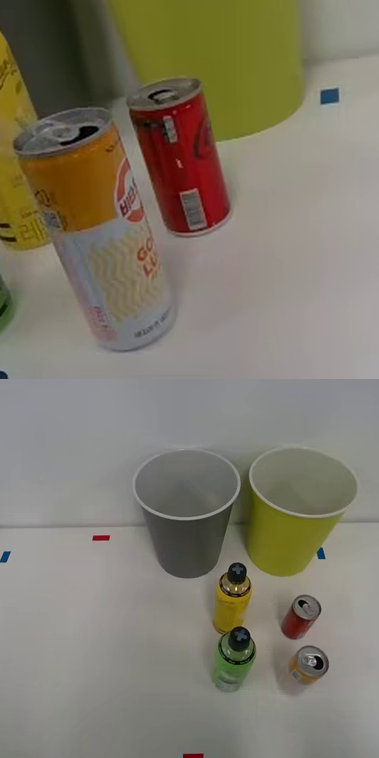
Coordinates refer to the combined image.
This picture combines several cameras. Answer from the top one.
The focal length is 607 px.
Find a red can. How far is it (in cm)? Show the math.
Location: (182, 159)
Edges: (159, 81), (205, 233)
Span in pixels = √((205 − 159)² + (233 − 81)²) = 159 px
Real span ≈ 11.4 cm
Depth = focal length × real span / span in pixels = 607 × 11.4 / 159 = 43.5 cm
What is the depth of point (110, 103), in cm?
73.5
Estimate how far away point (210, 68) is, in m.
0.54
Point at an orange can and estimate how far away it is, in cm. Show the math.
Location: (107, 227)
Edges: (56, 115), (143, 346)
Span in pixels = √((143 − 56)² + (346 − 115)²) = 247 px
Real span ≈ 13.9 cm
Depth = focal length × real span / span in pixels = 607 × 13.9 / 247 = 34.2 cm
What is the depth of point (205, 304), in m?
0.38
